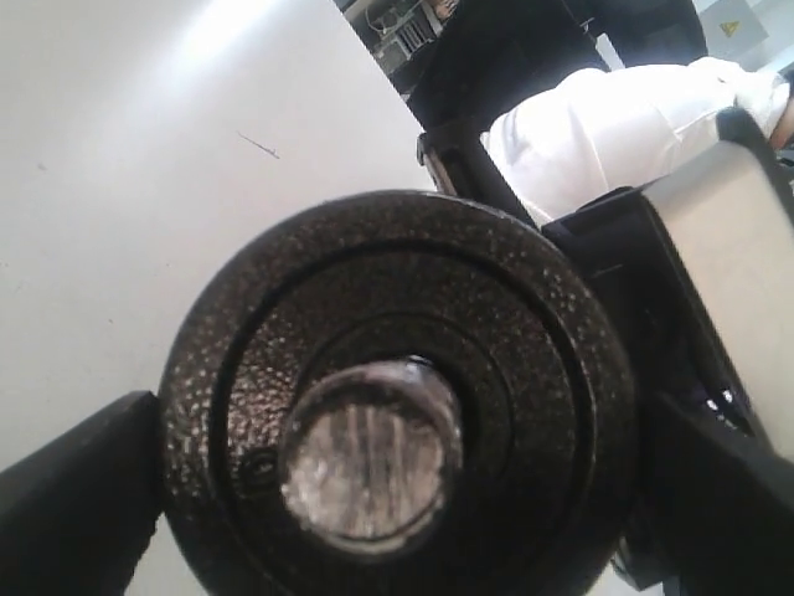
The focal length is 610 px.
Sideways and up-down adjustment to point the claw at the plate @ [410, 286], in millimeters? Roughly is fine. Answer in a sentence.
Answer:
Shift 1 mm right and 29 mm up.
